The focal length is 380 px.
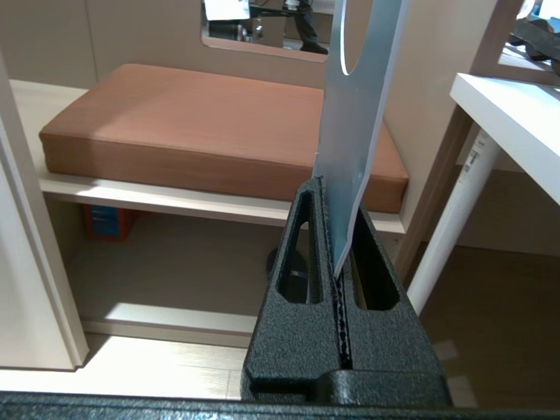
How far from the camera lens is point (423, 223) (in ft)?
2.29

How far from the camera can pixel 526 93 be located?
1.643 ft

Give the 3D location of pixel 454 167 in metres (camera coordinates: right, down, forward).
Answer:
(0.295, -0.072, 0.630)

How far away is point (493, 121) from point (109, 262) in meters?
0.97

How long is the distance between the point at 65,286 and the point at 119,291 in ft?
0.77

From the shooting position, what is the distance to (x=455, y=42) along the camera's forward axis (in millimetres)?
594

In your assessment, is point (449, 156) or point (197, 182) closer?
point (449, 156)

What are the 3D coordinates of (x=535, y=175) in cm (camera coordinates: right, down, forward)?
(25.2, -3.4, 36.3)

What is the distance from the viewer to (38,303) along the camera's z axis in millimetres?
722

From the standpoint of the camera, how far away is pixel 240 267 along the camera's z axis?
3.580ft

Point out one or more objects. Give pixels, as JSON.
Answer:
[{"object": "sign", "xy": [354, 123]}]

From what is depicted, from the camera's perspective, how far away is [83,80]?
3.524 feet

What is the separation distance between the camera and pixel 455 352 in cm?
103.6

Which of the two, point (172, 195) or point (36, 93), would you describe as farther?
point (36, 93)

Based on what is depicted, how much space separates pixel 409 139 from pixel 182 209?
46.5cm

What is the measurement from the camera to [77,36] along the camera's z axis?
3.303 ft

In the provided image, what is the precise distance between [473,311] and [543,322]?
0.23 meters
